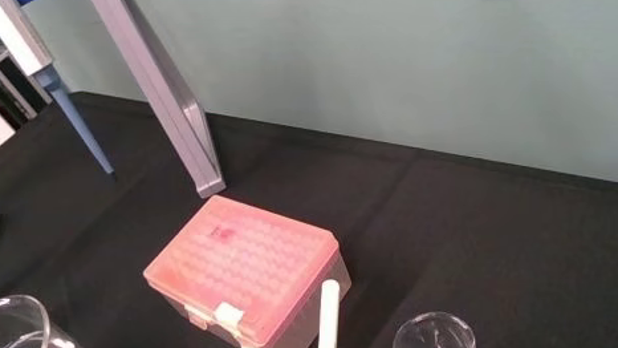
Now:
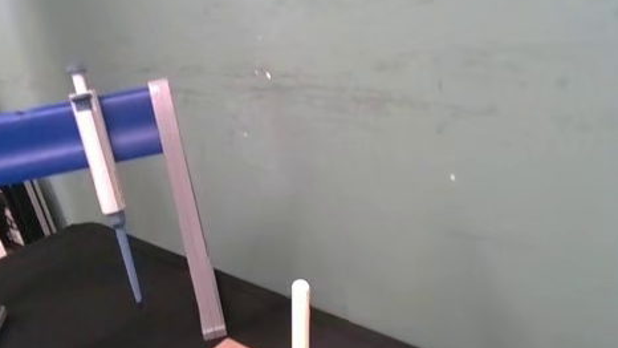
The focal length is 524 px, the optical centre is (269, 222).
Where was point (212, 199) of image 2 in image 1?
[206, 34]
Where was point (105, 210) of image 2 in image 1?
[26, 71]
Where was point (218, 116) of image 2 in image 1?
out of view
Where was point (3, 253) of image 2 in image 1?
hidden
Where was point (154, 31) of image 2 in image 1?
out of view
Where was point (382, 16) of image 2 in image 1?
out of view
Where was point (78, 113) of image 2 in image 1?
out of view
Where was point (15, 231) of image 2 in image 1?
hidden
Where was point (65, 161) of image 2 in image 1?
out of view
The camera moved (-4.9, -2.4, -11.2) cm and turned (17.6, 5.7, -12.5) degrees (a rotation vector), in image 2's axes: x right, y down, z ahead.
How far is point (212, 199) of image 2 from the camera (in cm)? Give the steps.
Same point in image 1: (206, 34)
Lens distortion: small
With the camera's turn undone = (206, 34) rotated by (-17.6, -5.7, 12.5) degrees = (181, 186)
Parallax in x = 181 − 212 = -31 px
Pixels from centre = 181 − 269 = -88 px
Depth = (focal length × move right − pixels from centre × move ahead) / parallax = (524 × (-4.9) − (-88) × (-11.2)) / (-31) = (-2567.6 − 985.6) / (-31) = -3553.2 / (-31) = 114.6 cm
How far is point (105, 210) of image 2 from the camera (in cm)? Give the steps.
Same point in image 1: (26, 71)
Lens distortion: small
With the camera's turn undone = (26, 71) rotated by (-17.6, -5.7, 12.5) degrees = (-3, 178)
Parallax in x = -3 − 105 = -108 px
Pixels from centre = -3 − 269 = -272 px
Depth = (focal length × move right − pixels from centre × move ahead) / parallax = (524 × (-4.9) − (-272) × (-11.2)) / (-108) = (-2567.6 − 3046.4) / (-108) = -5614 / (-108) = 52.0 cm
